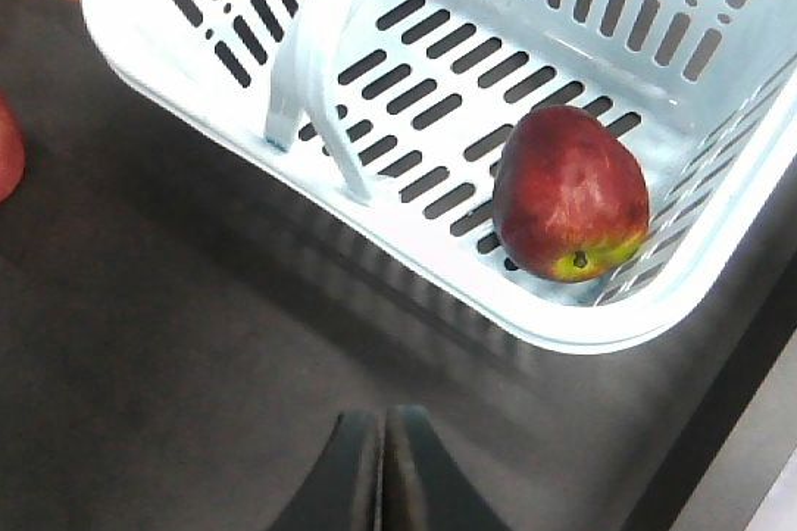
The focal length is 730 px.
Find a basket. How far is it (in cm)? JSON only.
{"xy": [374, 81], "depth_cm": 42.9}
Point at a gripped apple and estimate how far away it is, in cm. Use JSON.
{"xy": [569, 206], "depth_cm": 32.1}
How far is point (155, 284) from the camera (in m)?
0.43
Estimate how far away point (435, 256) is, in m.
0.26
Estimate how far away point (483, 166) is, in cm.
40.7
